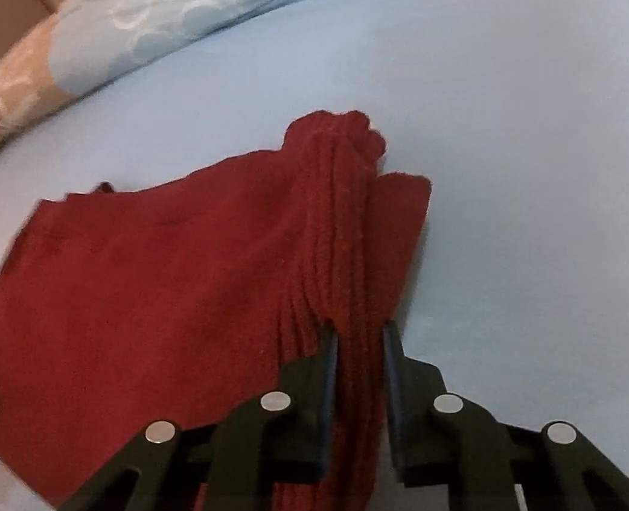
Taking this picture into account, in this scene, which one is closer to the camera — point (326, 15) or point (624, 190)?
point (624, 190)

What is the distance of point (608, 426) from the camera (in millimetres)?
113

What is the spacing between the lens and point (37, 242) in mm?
323

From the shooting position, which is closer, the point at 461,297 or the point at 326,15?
the point at 461,297

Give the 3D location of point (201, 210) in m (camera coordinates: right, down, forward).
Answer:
(-0.074, -0.029, 0.233)

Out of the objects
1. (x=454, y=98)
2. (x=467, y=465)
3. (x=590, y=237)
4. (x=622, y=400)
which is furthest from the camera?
(x=454, y=98)

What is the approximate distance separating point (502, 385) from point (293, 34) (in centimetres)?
40.6

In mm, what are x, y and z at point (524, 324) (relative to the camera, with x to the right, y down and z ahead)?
(97, 33, 153)

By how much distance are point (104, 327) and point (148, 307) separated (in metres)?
0.047

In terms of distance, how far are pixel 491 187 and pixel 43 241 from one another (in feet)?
1.344

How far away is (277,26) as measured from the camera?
0.405 meters

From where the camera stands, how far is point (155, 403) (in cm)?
17.5

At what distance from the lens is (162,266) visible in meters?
0.222

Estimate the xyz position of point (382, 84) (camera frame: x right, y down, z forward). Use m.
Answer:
(0.052, -0.137, 0.274)

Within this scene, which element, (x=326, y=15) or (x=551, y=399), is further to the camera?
(x=326, y=15)

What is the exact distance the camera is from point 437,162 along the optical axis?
21.6cm

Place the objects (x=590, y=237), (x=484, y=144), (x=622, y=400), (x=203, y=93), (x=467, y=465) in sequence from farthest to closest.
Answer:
1. (x=203, y=93)
2. (x=484, y=144)
3. (x=590, y=237)
4. (x=622, y=400)
5. (x=467, y=465)

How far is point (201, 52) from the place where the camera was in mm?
448

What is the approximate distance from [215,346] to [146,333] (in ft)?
0.180

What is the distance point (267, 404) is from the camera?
0.081m

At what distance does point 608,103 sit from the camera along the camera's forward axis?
7.48 inches

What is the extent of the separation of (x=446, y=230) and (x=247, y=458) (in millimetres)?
162

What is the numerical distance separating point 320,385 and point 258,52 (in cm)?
39.9
